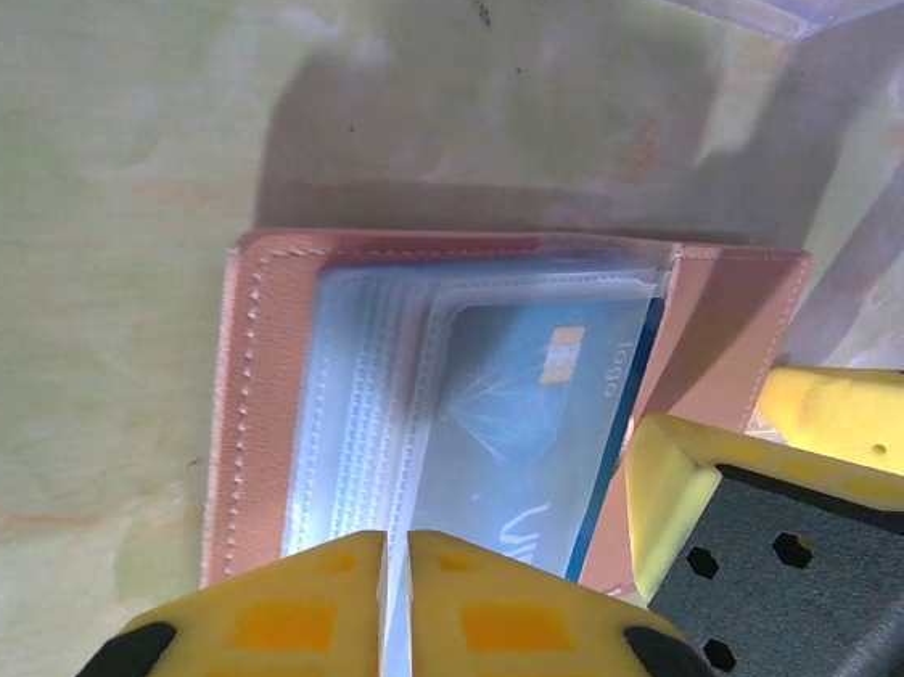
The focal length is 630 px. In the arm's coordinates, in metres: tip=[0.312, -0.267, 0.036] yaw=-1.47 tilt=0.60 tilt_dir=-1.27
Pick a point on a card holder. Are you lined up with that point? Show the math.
Card holder: at (261, 406)
Spot straight below the gripper: (358, 482)
Offset right in the picture ≈ -0.013 m
Offset up in the picture ≈ 0.014 m
Picture right, in the arm's axes = (cos(yaw), sin(yaw)) = (cos(-1.47), sin(-1.47)) = (0.101, -0.995)
Picture up, in the arm's axes = (-sin(yaw), cos(yaw)) = (0.995, 0.101)
Move = offset right × picture right + offset up × picture up = -0.013 × (0.101, -0.995) + 0.014 × (0.995, 0.101) = (0.013, 0.014) m
Target = tip + move = (0.312, -0.267) + (0.013, 0.014) = (0.325, -0.253) m
Distance to move = √(0.013² + 0.014²) = 0.019 m
Lined up (within 0.02 m)? 0.019 < 0.02, so yes
